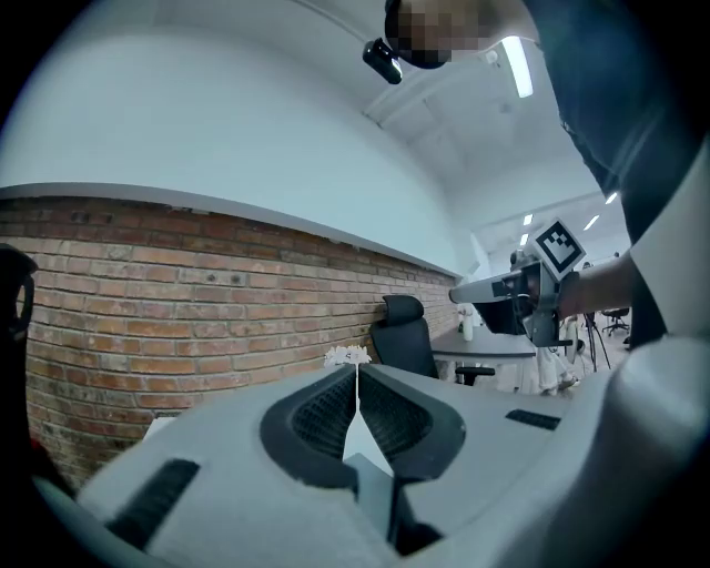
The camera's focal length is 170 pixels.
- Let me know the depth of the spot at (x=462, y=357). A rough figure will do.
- 96 centimeters
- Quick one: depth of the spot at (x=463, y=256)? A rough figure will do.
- 218 centimeters
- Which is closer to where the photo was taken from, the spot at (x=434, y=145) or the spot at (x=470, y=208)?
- the spot at (x=434, y=145)
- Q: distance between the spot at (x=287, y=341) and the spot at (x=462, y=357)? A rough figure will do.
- 107 centimeters
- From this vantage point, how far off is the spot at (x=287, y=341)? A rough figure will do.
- 63 centimeters
